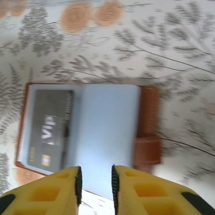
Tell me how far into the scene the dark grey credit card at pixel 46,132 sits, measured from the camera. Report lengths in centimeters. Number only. 18.4
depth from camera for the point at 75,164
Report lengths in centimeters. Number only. 16.7
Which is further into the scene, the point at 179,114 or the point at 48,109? point at 48,109
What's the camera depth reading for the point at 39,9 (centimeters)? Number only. 22.5
